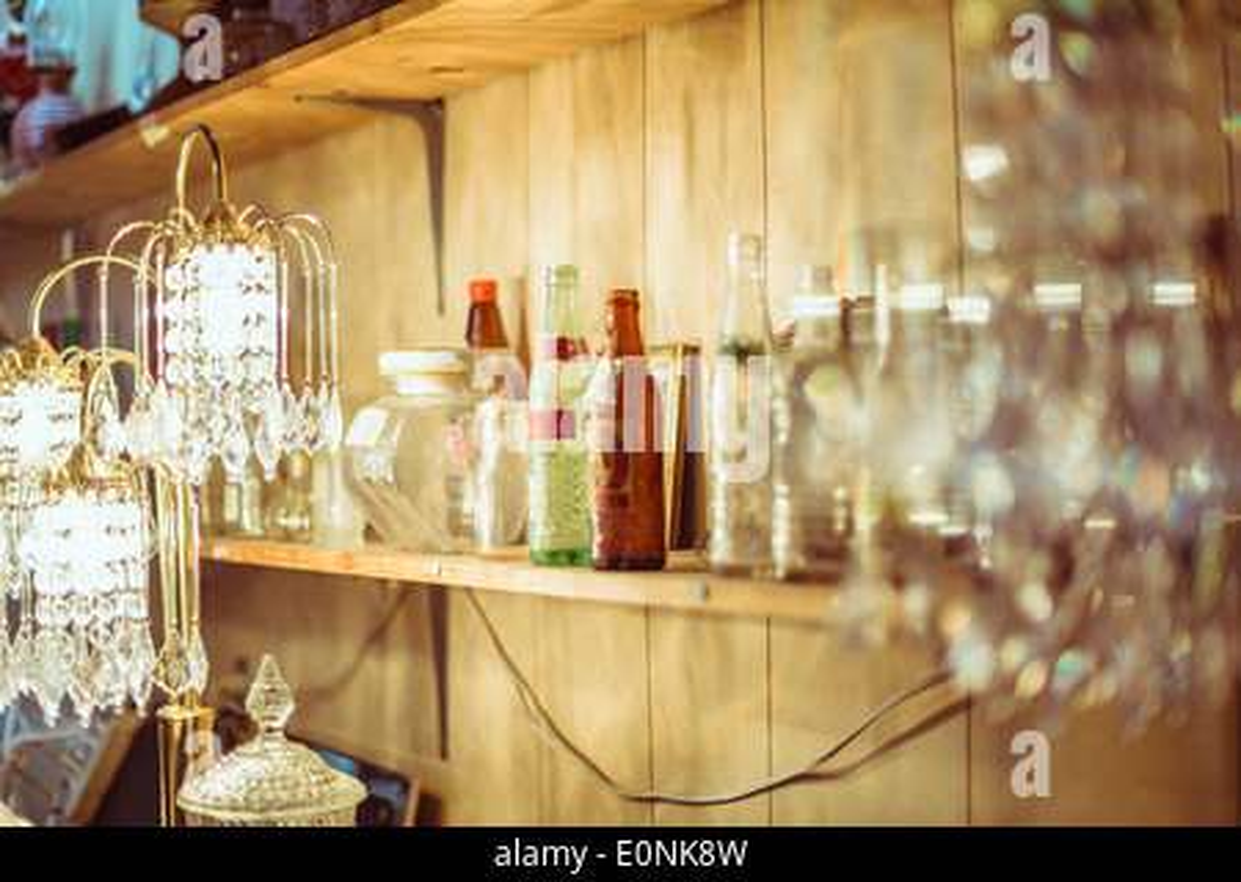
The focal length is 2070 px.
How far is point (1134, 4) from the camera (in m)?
1.63
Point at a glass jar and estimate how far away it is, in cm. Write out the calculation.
Location: (417, 450)
Opposite edges: (412, 549), (426, 351)
Size in the image = sqrt((426 - 412)**2 + (549 - 351)**2) = 198 px
True size ~ 19.4 cm
Distance from the camera = focal length * true size / size in the image = 2070 * 19.4 / 198 = 202.8 cm
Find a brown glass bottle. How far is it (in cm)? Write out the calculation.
Location: (624, 450)
Opposite edges: (621, 290), (630, 569)
Size in the image = sqrt((630 - 621)**2 + (569 - 290)**2) = 279 px
True size ~ 24.0 cm
Distance from the camera = focal length * true size / size in the image = 2070 * 24.0 / 279 = 178.1 cm
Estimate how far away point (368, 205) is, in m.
2.41
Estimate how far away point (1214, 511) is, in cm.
155.1
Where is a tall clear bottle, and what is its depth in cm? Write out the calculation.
Location: (743, 420)
Opposite edges: (740, 574), (745, 235)
Size in the image = sqrt((745 - 740)**2 + (574 - 235)**2) = 339 px
True size ~ 27.3 cm
Distance from the camera = focal length * true size / size in the image = 2070 * 27.3 / 339 = 166.7 cm
